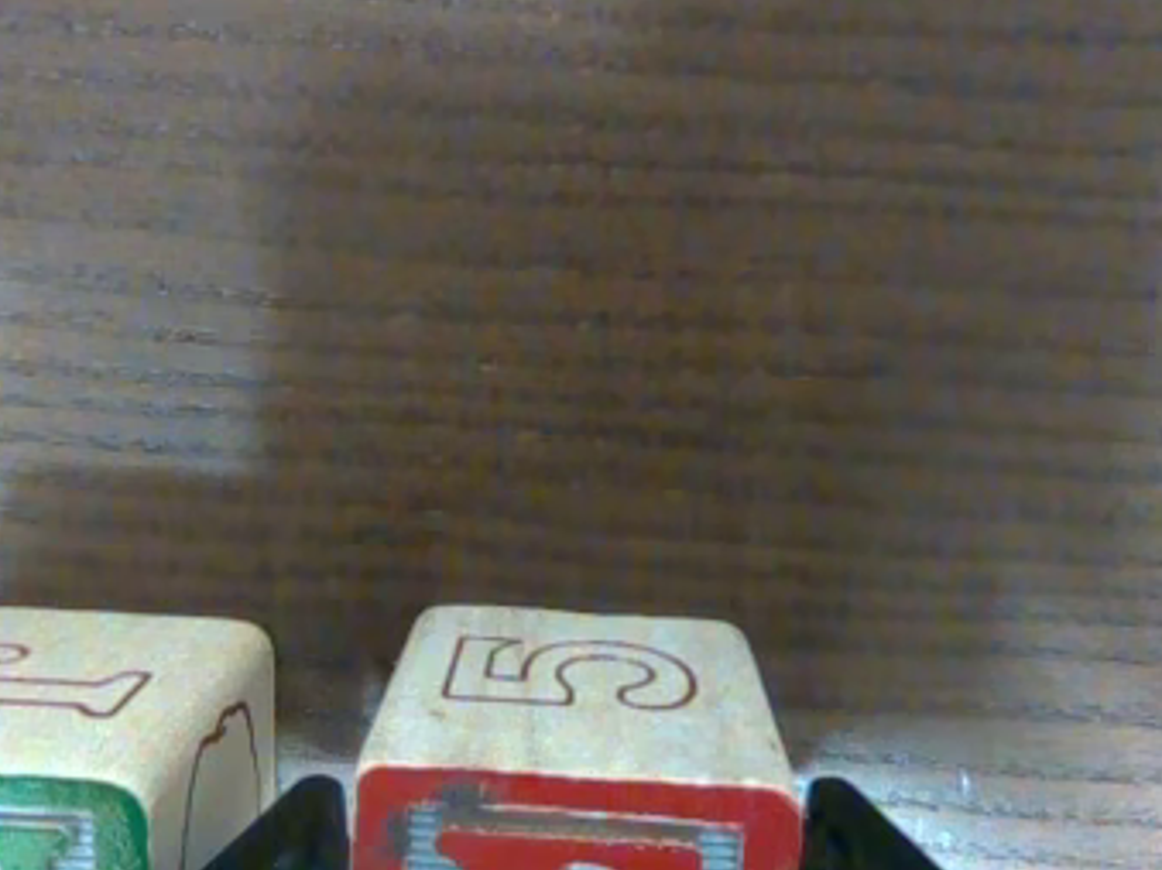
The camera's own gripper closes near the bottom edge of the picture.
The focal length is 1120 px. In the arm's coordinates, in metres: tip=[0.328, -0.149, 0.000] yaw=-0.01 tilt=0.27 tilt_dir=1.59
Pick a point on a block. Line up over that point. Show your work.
Block: at (577, 820)
Going straight down, the gripper lands at: (550, 842)
Offset right in the picture ≈ 0.002 m
Offset up in the picture ≈ 0.014 m
Picture right, in the arm's axes = (cos(yaw), sin(yaw)) = (cos(-0.01), sin(-0.01)) = (1.000, -0.010)
Picture up, in the arm's axes = (-sin(yaw), cos(yaw)) = (0.010, 1.000)
Move = offset right × picture right + offset up × picture up = 0.002 × (1.000, -0.010) + 0.014 × (0.010, 1.000) = (0.002, 0.014) m
New position = tip + move = (0.328, -0.149) + (0.002, 0.014) = (0.330, -0.135) m
Length of the move = √(0.002² + 0.014²) = 0.014 m
Lined up before moving (within 0.02 m)? 0.014 < 0.02, so yes
